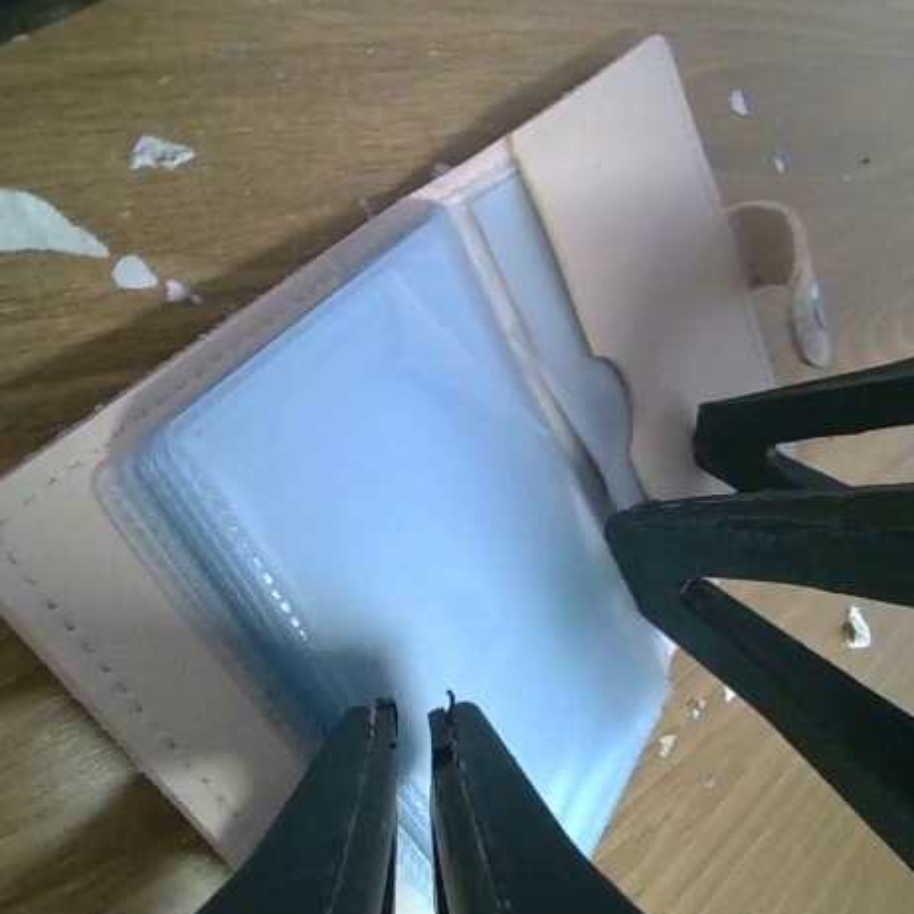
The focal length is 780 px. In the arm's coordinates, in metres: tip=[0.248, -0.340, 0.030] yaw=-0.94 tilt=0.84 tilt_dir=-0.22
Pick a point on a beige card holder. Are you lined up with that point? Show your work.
Beige card holder: at (612, 167)
Where the gripper would land if lowered vertically: (385, 745)
Offset right in the picture ≈ 0.061 m
Offset up in the picture ≈ 0.098 m
Picture right, in the arm's axes = (cos(yaw), sin(yaw)) = (cos(-0.94), sin(-0.94)) = (0.590, -0.808)
Picture up, in the arm's axes = (-sin(yaw), cos(yaw)) = (0.808, 0.590)
Move = offset right * picture right + offset up * picture up = 0.061 * (0.590, -0.808) + 0.098 * (0.808, 0.590) = (0.115, 0.009) m
Target = tip + move = (0.248, -0.340) + (0.115, 0.009) = (0.363, -0.331) m
Length of the move = sqrt(0.115^2 + 0.009^2) = 0.115 m
Lined up (within 0.02 m)? 0.115 >= 0.02, so no
